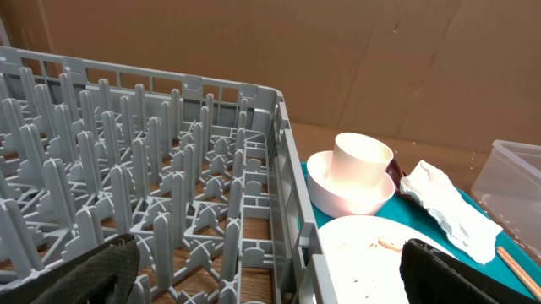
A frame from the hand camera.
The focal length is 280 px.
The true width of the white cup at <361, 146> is 6.5 centimeters.
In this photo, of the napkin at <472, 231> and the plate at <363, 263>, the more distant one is the napkin.
